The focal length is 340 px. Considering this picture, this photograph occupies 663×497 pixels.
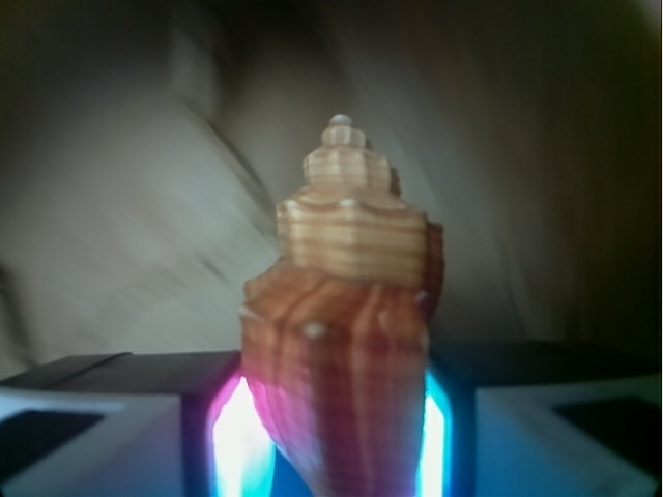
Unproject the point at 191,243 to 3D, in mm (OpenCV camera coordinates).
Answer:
(-45, -4, 123)

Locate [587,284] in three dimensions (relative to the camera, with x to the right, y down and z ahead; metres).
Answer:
(0.098, 0.011, 0.116)

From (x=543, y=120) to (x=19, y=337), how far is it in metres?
0.22

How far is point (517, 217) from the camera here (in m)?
0.12

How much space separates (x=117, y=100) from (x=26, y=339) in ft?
0.32

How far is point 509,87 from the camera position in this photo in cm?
12.4

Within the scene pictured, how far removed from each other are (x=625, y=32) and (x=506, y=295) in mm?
130

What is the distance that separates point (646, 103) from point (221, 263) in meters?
0.18

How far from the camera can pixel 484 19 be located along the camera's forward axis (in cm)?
12.8

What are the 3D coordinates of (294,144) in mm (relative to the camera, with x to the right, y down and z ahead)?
(-7, -39, 122)

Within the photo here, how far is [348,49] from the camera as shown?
0.413 ft

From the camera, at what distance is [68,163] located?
0.13 meters

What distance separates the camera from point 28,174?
12.5cm

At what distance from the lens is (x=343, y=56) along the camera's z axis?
12.5 centimetres

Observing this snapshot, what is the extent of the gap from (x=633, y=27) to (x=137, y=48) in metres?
0.21

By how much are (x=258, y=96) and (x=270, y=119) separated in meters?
0.01

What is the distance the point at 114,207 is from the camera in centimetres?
12.5

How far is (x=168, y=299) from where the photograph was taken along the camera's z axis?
0.12 meters
